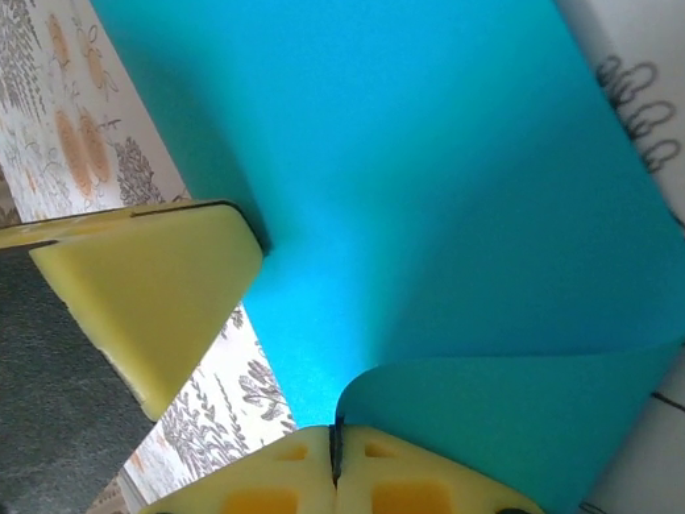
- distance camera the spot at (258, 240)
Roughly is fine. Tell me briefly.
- About 0.11 m from the camera.
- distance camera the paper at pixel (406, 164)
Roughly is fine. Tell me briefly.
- About 0.07 m from the camera.
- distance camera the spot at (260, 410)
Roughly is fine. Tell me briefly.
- About 0.15 m from the camera.
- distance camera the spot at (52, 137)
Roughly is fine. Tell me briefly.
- About 0.25 m from the camera.
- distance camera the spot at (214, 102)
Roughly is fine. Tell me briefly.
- About 0.10 m from the camera.
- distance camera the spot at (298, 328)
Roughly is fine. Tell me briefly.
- About 0.11 m from the camera.
